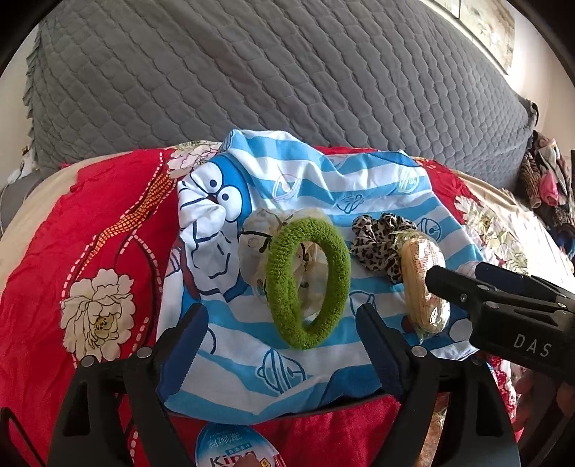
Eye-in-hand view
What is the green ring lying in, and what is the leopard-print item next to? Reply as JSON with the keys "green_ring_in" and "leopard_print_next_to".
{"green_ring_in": "cloth-lined container", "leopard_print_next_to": "tan oval item"}
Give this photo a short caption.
Gripper over a cloth-lined container
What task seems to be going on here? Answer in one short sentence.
The gripper seems to be reaching to pick up or put down a small item in the container.
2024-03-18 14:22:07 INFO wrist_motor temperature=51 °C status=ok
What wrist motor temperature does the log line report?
51 °C
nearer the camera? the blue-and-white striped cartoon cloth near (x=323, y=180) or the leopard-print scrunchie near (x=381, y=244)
The leopard-print scrunchie, it seems.
